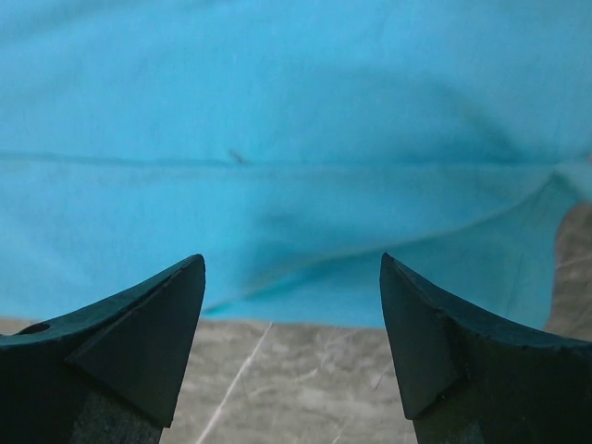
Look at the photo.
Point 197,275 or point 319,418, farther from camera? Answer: Point 319,418
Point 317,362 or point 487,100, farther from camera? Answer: Point 317,362
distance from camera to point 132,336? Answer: 3.4 inches
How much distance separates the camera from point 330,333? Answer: 8.4 inches
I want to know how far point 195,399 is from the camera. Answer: 8.9 inches
